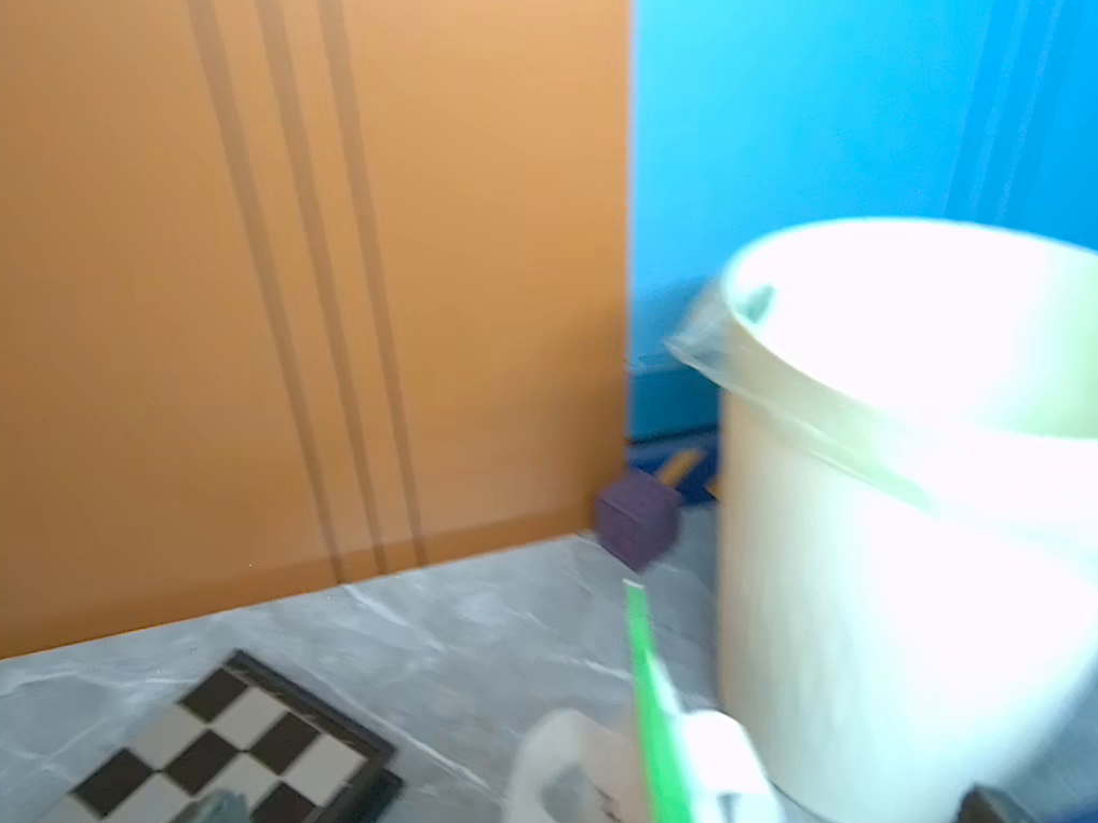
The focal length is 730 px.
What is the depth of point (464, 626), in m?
0.602
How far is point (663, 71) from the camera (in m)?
0.533
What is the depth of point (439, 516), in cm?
65.8
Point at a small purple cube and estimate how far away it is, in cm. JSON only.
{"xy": [640, 504], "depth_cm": 64.4}
